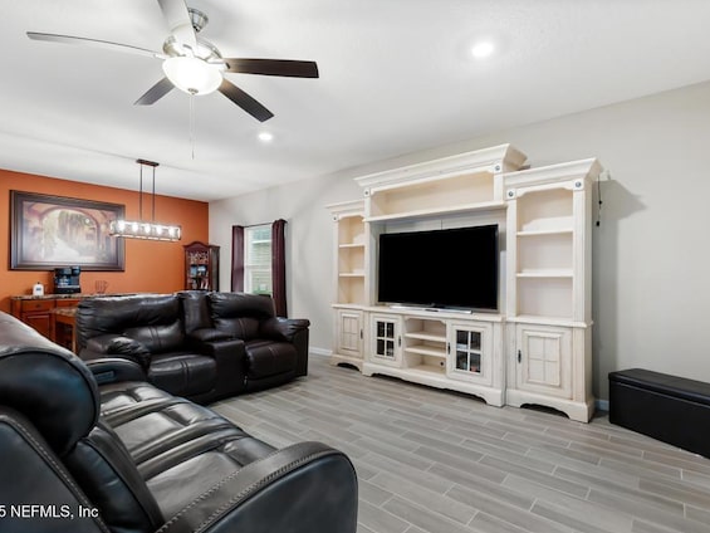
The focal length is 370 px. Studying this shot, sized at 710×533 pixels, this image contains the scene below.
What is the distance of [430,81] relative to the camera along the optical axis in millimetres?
2959

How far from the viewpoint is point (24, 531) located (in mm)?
660

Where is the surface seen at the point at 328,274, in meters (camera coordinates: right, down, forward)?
(-0.39, 0.13, 5.65)

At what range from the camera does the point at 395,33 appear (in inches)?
93.9

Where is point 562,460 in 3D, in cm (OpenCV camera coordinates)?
(136, 127, 243)

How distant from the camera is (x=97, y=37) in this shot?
8.06ft

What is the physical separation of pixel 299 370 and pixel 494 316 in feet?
7.28

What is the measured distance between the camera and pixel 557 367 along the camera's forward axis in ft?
10.5

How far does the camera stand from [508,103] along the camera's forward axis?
333cm

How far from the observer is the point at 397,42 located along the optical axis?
2.47 m

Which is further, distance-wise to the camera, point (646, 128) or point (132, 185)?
point (132, 185)

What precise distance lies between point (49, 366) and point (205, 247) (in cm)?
706

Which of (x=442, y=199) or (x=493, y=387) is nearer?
(x=493, y=387)

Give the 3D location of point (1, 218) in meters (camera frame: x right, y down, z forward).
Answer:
(-5.03, -0.69, 5.40)

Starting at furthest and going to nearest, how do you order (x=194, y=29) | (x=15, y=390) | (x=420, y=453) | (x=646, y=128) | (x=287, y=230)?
(x=287, y=230), (x=646, y=128), (x=420, y=453), (x=194, y=29), (x=15, y=390)

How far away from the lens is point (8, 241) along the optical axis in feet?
17.9

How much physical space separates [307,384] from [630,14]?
4.01m

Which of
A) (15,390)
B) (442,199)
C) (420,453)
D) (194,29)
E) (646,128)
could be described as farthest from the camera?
(442,199)

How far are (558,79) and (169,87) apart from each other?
2.86 metres

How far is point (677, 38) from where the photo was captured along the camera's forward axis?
2409 mm

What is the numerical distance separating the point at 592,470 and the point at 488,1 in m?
2.86

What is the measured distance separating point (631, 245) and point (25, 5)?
4582 millimetres

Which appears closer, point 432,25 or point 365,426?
point 432,25
